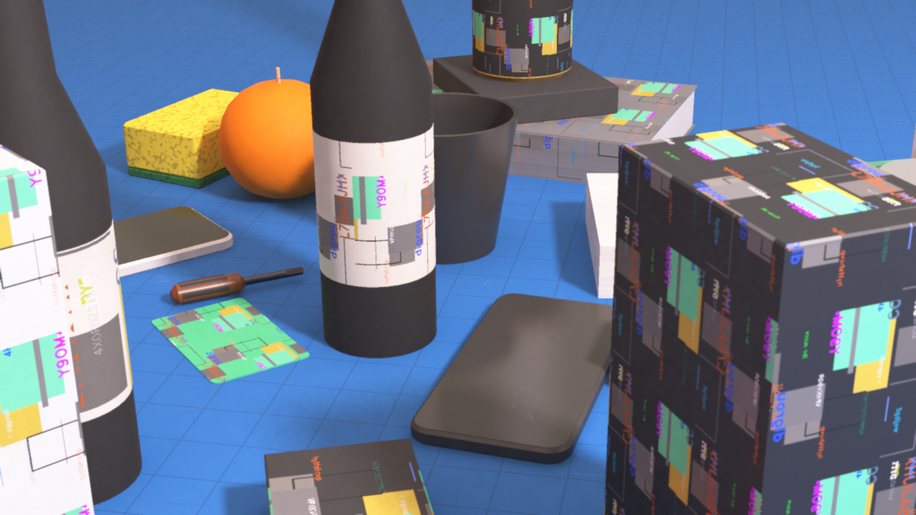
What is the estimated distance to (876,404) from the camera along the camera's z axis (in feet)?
1.272

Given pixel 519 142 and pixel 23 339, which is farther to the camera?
pixel 519 142

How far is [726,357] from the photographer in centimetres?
39.1

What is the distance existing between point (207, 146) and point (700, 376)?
559mm

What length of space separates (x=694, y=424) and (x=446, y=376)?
0.742 feet

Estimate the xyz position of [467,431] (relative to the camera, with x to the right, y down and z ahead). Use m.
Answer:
(0.004, 0.078, 0.579)

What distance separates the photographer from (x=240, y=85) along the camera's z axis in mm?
1143

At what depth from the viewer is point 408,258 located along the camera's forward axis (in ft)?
2.123

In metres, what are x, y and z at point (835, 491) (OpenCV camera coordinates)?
(0.115, 0.071, 0.395)

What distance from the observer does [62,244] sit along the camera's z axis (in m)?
0.498

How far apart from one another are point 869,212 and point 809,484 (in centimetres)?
8.4

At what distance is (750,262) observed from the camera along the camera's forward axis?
371 millimetres

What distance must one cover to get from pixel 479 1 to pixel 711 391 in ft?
1.911

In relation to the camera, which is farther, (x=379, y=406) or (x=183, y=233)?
(x=183, y=233)

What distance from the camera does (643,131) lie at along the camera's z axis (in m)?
0.902

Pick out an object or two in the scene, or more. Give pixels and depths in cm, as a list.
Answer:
- phone [522, 380]: 62.2 cm
- card [229, 340]: 68.1 cm

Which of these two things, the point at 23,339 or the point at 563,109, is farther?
the point at 563,109

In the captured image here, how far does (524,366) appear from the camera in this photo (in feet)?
2.086
